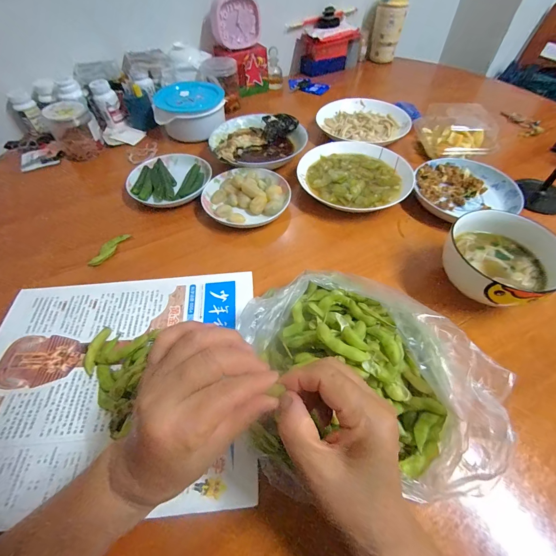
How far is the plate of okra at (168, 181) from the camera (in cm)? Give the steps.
Endpoints: (126, 178), (211, 178)
Actual size ≈ 16.5 cm
Size in pixels = 211 - 126 = 85 px
Focal length ≈ 290 px
Depth = focal length × actual size / size in pixels = 290 × 16.5 / 85 = 56.3 cm
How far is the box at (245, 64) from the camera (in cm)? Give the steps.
Endpoints: (214, 55), (267, 55)
Actual size ≈ 15.3 cm
Size in pixels = 267 - 214 = 53 px
Depth = focal length × actual size / size in pixels = 290 × 15.3 / 53 = 83.7 cm
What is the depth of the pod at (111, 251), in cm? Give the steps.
Endpoints: (124, 234), (92, 266)
Actual size ≈ 7.4 cm
Size in pixels = √((124 - 92)² + (266 - 234)²) = 45 px
Depth = focal length × actual size / size in pixels = 290 × 7.4 / 45 = 47.7 cm
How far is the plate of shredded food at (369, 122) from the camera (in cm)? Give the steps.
Endpoints: (315, 115), (412, 126)
Actual size ≈ 22.7 cm
Size in pixels = √((412 - 315)² + (126 - 115)²) = 98 px
Depth = focal length × actual size / size in pixels = 290 × 22.7 / 98 = 67.2 cm
